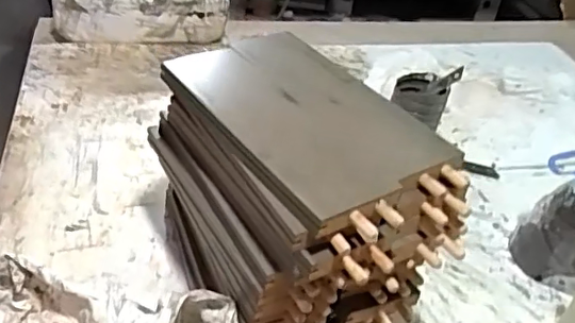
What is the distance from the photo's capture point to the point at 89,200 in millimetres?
606

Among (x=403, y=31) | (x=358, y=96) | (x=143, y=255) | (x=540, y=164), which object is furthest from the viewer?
(x=403, y=31)

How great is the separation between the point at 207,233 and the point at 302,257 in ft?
0.421

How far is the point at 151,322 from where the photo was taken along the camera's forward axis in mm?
402

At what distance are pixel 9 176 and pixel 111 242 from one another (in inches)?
6.03

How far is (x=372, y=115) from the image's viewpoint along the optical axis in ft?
1.468

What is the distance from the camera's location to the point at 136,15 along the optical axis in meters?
0.872

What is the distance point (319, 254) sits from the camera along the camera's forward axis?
370 mm

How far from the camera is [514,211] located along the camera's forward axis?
2.207 feet

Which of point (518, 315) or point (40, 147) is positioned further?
point (40, 147)

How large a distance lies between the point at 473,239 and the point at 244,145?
32.8 centimetres

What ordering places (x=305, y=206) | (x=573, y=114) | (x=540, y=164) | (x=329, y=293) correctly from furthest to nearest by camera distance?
(x=573, y=114) → (x=540, y=164) → (x=329, y=293) → (x=305, y=206)

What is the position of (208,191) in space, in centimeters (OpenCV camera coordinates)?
(-6.1, 2.3, 45.8)

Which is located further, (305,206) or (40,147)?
(40,147)

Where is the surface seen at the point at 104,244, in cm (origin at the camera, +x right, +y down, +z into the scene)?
(-17.2, 7.8, 55.7)

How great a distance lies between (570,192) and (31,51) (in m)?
0.703

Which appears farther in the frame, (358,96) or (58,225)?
(58,225)

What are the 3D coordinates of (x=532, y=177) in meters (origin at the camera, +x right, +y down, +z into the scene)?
(0.277, 0.018, 0.726)

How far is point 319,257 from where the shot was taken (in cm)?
37.0

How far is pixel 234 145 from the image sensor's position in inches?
15.95

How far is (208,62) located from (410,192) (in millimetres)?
193

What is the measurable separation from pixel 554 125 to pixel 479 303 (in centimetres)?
33.4

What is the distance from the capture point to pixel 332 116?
44.1cm
